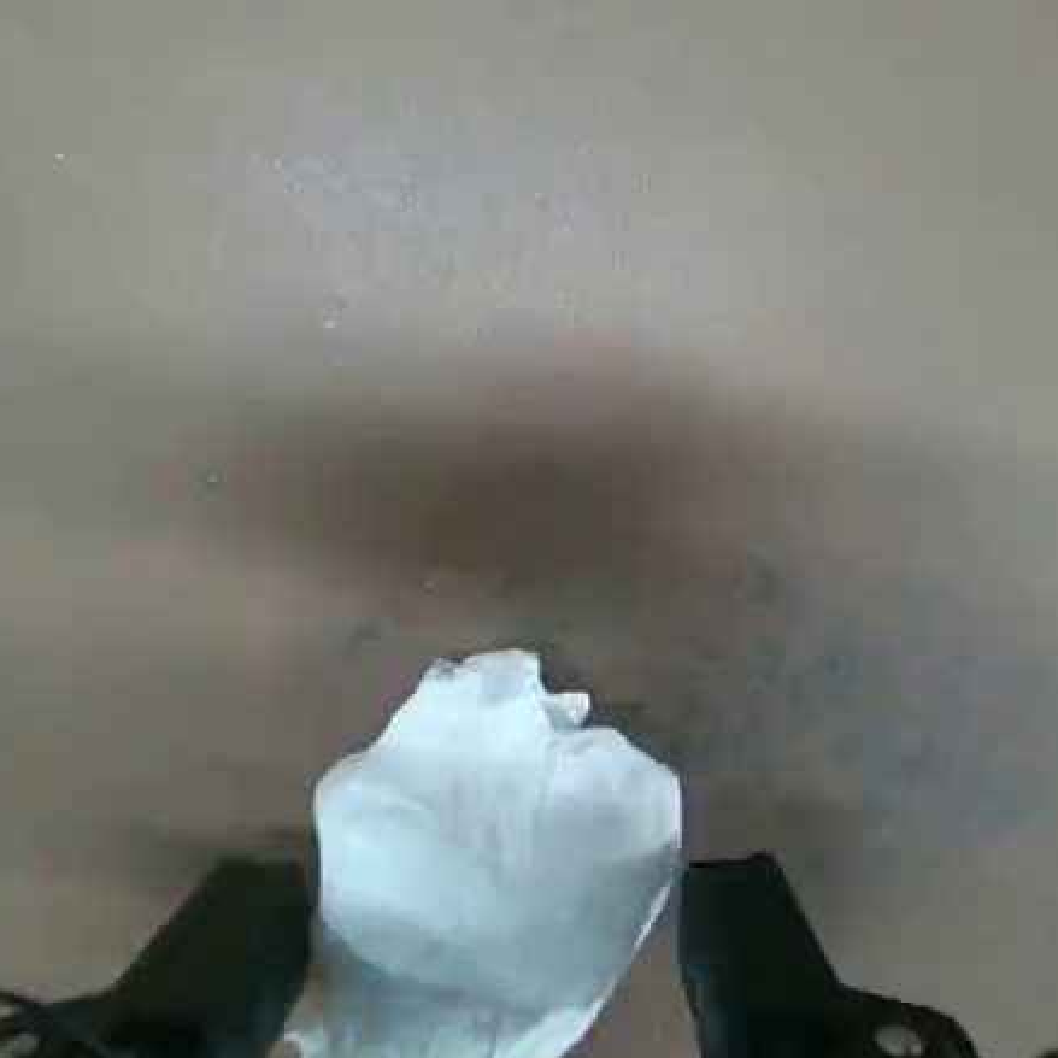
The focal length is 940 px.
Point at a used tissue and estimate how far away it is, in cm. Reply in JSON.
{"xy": [492, 856], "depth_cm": 13.2}
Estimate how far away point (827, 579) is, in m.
0.154
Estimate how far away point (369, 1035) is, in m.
0.136
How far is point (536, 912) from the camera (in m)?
0.132
